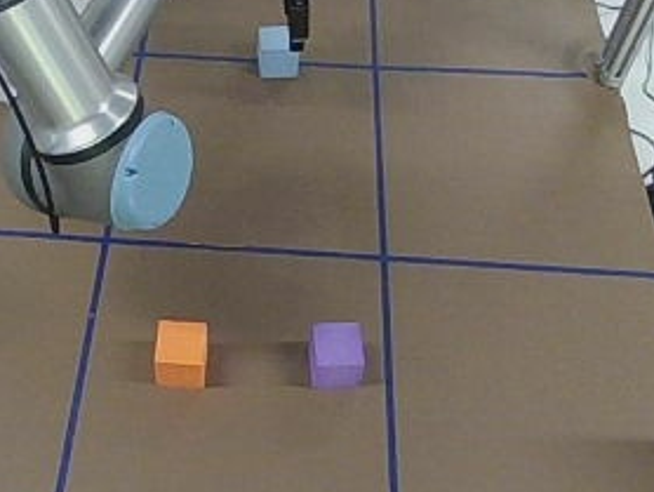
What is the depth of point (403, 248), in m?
1.25
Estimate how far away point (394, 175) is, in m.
1.32
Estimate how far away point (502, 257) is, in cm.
123.6
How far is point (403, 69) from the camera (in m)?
1.46
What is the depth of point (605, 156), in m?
1.35
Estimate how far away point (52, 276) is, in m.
1.21
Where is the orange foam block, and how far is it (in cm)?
(182, 347), 107.7 cm
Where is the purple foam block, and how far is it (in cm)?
(337, 347), 108.2 cm
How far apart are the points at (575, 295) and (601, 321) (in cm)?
4.8
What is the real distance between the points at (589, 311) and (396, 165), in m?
0.35
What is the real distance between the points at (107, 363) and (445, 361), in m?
0.44
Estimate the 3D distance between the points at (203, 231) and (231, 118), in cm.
23.3
